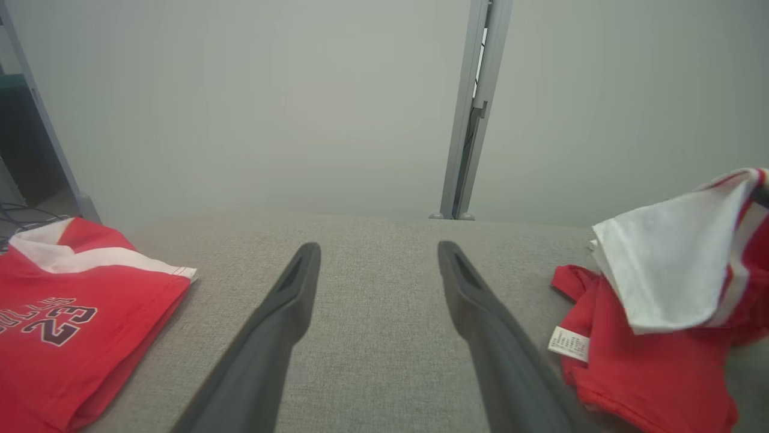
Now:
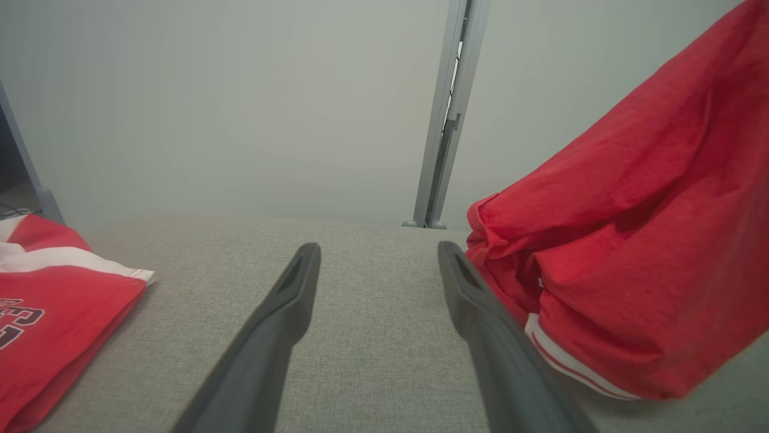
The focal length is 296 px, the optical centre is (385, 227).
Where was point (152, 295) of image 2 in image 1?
[196, 292]
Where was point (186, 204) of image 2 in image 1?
[216, 205]
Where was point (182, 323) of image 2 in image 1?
[227, 318]
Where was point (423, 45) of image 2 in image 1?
[447, 33]
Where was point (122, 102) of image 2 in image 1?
[153, 107]
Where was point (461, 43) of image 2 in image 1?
[486, 30]
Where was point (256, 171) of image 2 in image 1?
[283, 170]
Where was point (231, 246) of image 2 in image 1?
[267, 243]
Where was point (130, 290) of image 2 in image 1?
[175, 288]
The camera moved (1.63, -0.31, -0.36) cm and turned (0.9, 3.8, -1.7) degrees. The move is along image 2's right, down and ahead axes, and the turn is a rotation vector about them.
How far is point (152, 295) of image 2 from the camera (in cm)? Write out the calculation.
In image 1: (196, 292)
Lens distortion: too large to triangulate
Estimated depth: about 25.5 cm
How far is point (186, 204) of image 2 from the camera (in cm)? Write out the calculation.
In image 1: (216, 205)
Lens distortion: small
Without the rotation = (216, 205) rotated by (-0.9, -3.8, 1.7) degrees = (190, 203)
Parallax in x = 190 - 186 = 4 px, too small to triangulate
Estimated depth: about 69.7 cm
